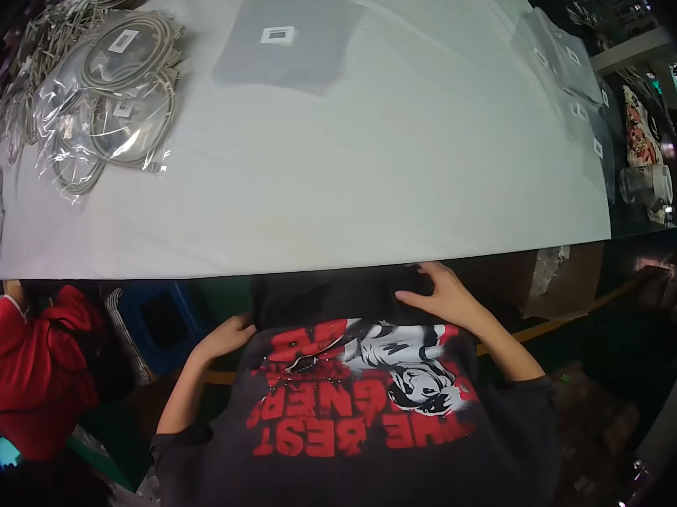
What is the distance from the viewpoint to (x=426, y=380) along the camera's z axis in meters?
0.249

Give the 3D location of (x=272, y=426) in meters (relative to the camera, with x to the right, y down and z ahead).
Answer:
(-0.061, 0.164, 0.200)

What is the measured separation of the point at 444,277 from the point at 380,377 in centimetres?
14.7

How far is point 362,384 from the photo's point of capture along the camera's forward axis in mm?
245

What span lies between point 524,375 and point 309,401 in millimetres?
285

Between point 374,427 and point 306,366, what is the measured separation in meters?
0.144

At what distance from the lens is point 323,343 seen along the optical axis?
31.1 cm

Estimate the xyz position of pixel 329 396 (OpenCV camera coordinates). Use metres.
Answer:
(-0.009, 0.142, 0.230)

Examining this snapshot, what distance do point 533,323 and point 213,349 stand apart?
915 millimetres

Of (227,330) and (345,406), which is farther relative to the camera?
(227,330)

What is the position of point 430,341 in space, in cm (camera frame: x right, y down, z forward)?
(12.8, 12.2, 32.8)

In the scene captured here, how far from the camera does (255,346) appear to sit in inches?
14.31

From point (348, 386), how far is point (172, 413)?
276 millimetres

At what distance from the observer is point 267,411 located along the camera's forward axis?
22.2cm

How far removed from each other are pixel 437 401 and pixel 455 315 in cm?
12.1

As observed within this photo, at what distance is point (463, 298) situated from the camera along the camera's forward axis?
30.4cm

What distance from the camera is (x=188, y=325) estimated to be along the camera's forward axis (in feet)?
2.707

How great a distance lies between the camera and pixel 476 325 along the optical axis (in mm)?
297

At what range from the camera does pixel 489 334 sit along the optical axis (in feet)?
0.948
